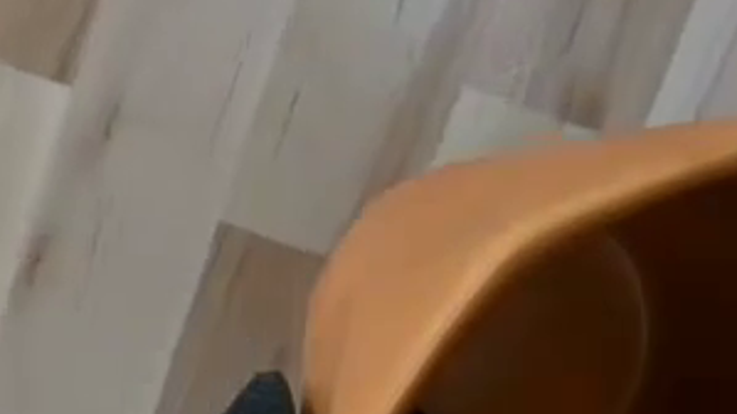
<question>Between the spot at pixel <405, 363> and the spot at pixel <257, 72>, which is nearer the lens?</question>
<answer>The nearer one is the spot at pixel <405, 363>.</answer>
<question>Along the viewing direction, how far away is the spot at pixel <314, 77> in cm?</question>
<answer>The spot at pixel <314, 77> sits about 19.4 cm away.</answer>
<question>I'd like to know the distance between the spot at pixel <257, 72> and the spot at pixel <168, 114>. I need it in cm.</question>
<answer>2.4 cm</answer>
